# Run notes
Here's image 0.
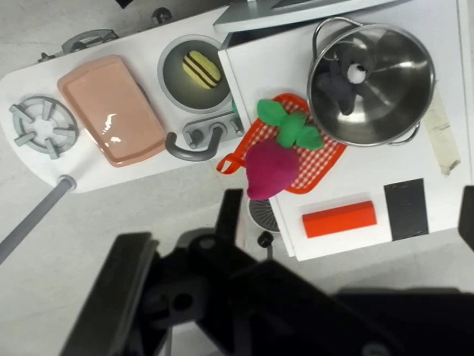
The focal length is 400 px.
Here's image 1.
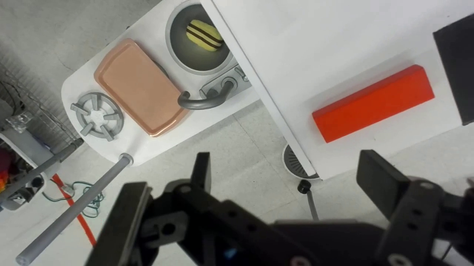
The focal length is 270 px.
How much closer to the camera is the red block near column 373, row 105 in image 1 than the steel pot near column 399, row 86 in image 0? 6.8 inches
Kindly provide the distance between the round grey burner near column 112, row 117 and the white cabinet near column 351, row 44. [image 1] roughly 25.6 inches
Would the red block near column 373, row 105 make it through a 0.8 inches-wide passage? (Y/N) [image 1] N
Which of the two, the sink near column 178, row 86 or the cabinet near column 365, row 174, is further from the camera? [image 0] the sink
